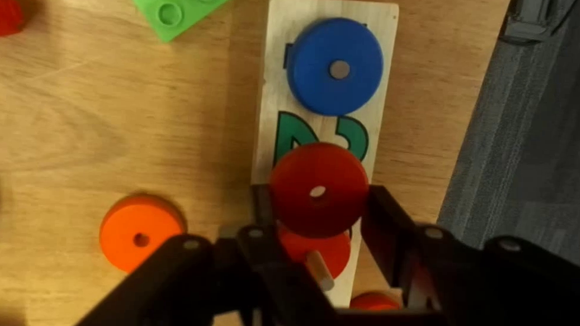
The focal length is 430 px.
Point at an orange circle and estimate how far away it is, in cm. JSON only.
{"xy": [142, 220], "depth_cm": 19.4}
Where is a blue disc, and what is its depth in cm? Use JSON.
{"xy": [337, 42], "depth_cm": 16.7}
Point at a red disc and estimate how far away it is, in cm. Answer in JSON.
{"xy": [319, 179], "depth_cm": 16.1}
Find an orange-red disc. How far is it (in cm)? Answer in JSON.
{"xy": [332, 247], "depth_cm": 18.6}
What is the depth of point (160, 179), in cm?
19.8
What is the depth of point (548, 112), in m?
1.250
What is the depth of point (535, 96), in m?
1.227
